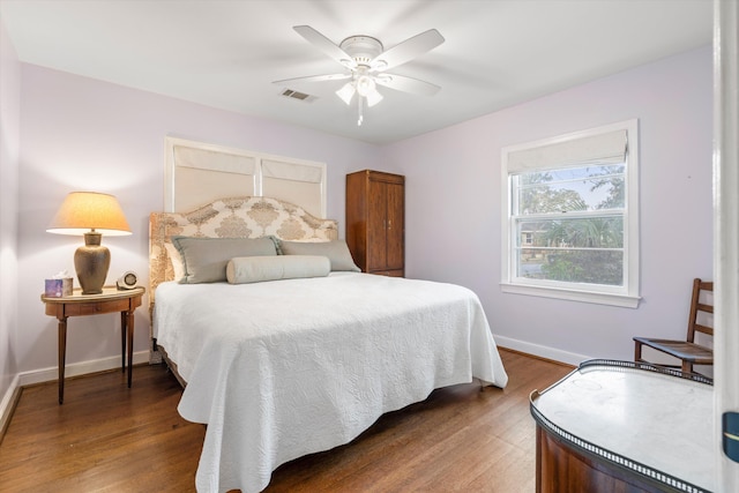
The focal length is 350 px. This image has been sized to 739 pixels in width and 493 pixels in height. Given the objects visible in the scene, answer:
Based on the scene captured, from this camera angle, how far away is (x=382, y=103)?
3.44 m

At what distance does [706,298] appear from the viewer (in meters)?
2.42

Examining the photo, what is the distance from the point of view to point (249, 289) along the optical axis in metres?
2.49

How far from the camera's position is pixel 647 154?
267 cm

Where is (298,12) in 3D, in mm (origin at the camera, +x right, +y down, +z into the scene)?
(-424, -1401, 2074)

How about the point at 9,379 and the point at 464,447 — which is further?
the point at 9,379

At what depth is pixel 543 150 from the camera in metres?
3.28

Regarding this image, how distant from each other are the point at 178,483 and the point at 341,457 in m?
0.76

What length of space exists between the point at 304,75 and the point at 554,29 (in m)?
1.87

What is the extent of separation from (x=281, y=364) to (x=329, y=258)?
2104mm

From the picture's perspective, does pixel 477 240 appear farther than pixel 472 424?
Yes

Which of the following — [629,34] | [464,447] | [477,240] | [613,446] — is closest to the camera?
[613,446]

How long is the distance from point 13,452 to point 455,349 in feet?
8.44

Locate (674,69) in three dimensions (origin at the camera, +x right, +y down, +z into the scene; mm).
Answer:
(2231, -1291, 2535)

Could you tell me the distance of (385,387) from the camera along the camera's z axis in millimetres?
1955

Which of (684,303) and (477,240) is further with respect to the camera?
(477,240)

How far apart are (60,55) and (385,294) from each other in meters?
2.95

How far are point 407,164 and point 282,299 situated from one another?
10.2 ft

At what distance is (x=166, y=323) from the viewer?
2.41 meters

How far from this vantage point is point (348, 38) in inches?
90.4

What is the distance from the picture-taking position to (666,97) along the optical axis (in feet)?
8.44

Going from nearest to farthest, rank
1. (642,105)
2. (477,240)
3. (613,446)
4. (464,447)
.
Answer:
(613,446) → (464,447) → (642,105) → (477,240)

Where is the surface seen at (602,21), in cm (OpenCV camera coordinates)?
(144, -139, 214)
